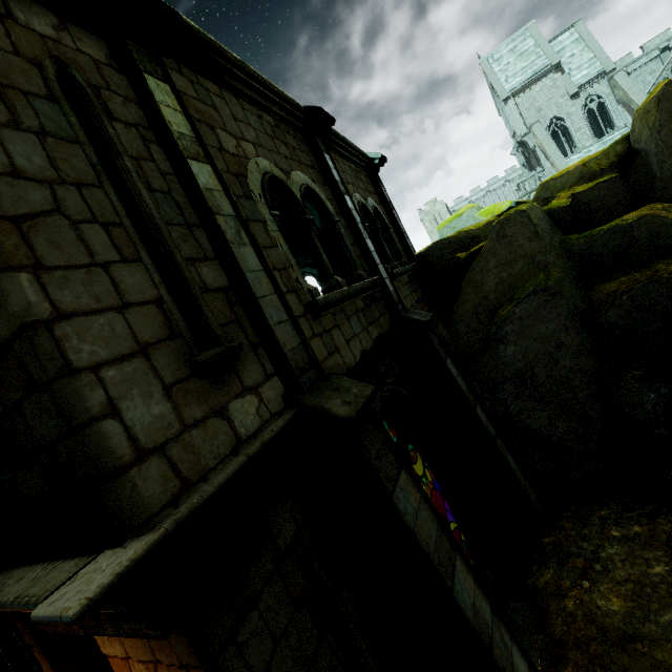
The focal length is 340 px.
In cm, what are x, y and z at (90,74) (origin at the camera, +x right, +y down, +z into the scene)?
(-203, -217, 279)

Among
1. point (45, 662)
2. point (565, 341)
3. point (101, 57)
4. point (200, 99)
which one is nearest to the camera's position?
point (45, 662)

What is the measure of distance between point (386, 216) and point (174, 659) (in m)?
9.70

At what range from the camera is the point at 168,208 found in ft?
9.62

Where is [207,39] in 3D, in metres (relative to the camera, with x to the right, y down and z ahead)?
(-1.51, -3.48, 3.94)

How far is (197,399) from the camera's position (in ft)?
8.04

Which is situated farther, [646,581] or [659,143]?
[659,143]

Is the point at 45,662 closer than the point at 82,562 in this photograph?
No

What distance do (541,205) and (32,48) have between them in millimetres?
10519

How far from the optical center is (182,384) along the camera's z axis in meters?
2.39

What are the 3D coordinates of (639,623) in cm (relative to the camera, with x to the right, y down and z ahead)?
(407, 385, 450)

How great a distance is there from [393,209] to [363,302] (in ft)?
18.7

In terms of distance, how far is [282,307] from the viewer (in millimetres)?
3617

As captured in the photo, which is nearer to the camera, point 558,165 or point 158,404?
point 158,404

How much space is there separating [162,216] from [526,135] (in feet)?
143

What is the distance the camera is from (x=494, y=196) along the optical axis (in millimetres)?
68688

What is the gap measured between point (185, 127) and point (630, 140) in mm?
10781

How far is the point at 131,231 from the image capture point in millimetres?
2516

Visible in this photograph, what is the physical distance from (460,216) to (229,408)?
15504 millimetres

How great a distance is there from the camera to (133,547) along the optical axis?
1.78 meters

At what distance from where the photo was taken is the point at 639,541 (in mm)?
5441

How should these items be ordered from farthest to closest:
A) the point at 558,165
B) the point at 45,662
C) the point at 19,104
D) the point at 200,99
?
the point at 558,165 > the point at 200,99 > the point at 45,662 > the point at 19,104

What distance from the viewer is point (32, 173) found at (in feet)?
6.86
